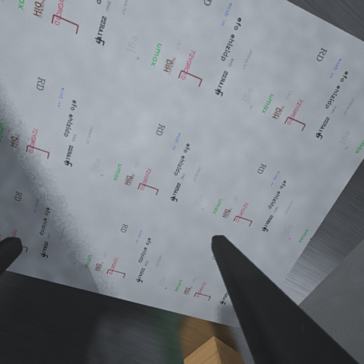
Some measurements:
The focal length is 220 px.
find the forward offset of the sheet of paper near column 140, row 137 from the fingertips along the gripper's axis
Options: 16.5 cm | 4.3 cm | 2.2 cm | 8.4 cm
4.3 cm
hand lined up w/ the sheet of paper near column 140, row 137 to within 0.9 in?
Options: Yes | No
No
